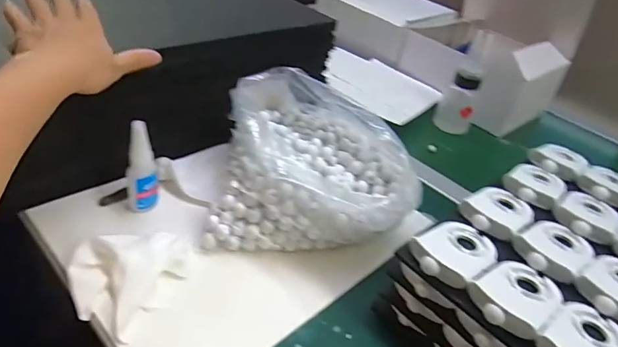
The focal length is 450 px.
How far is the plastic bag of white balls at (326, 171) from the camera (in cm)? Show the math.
Edge pixels: (212, 204), (419, 202)
Real span ≈ 25.1 cm
Apparent span = √((419 - 212)² + (204 - 202)²) = 207 px
Depth = focal length × real span / apparent span = 450 × 25.1 / 207 = 54.6 cm
